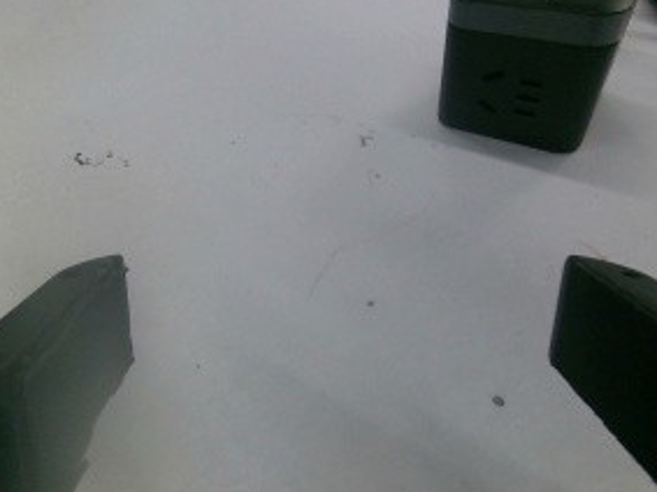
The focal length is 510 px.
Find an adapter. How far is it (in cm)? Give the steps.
Position in the image: (539, 19)
Endpoints: (445, 44), (612, 61)
Span in the image = sqrt((612 - 445)**2 + (61 - 44)**2) = 168 px
Real span ~ 5.7 cm
Distance from the camera = focal length * real span / span in the image = 510 * 5.7 / 168 = 17.3 cm
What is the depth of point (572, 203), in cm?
18.1
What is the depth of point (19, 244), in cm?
19.8
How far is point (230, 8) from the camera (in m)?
0.335
